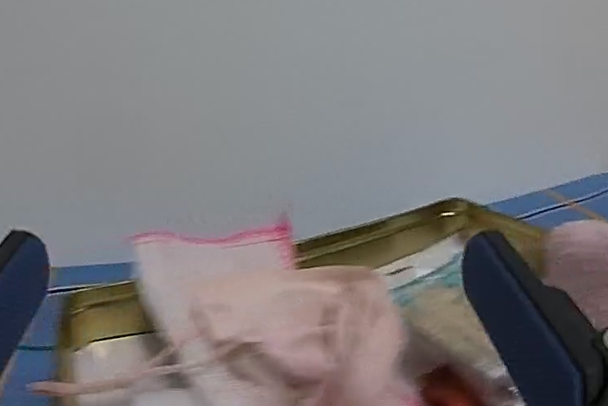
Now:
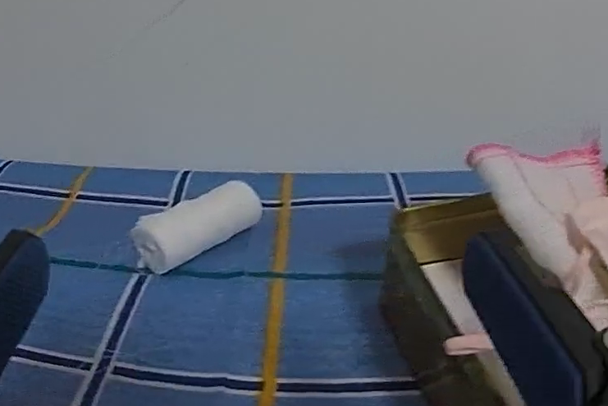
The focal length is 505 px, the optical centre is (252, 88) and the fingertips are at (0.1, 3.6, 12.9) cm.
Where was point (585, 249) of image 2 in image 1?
[202, 324]
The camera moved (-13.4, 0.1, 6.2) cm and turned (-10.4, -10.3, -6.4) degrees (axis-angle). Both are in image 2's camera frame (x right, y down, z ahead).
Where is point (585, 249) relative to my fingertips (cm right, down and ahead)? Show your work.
Match in image 1: (202, 324)
Lens distortion: too large to triangulate
Estimated depth ≈ 18.1 cm
Right of the camera ≈ 14.9 cm
Down from the camera ≈ 7.2 cm
Offset = (right, down, depth) − fingertips = (14.9, 7.2, 18.1) − (0.1, 3.6, 12.9) = (14.8, 3.6, 5.2) cm
Between the fingers? no
